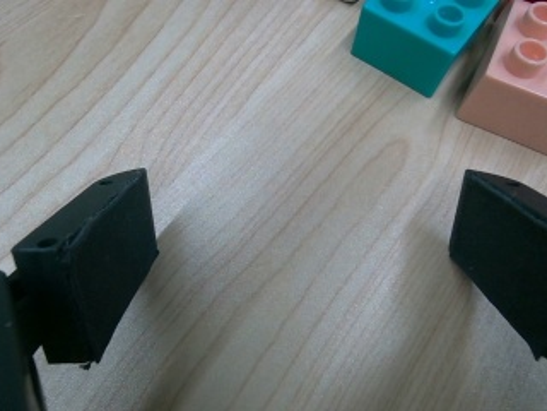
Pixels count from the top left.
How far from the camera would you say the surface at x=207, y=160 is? approx. 113mm
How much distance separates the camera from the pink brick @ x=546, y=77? approx. 101mm
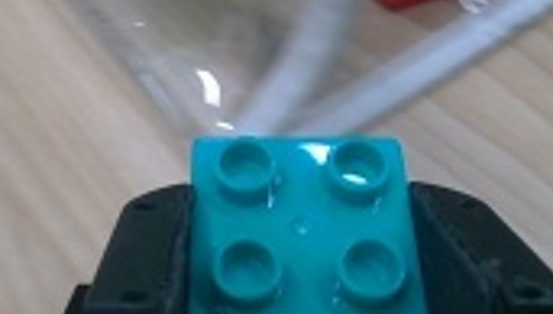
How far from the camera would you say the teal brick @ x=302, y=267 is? approx. 92mm
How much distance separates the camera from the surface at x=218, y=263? approx. 87mm
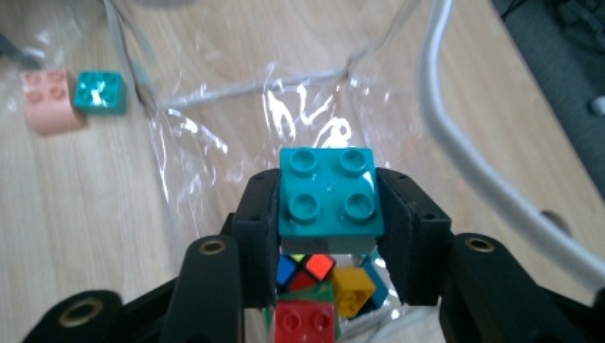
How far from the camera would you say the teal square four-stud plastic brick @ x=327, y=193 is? approx. 97mm
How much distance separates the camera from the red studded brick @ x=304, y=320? approx. 158mm
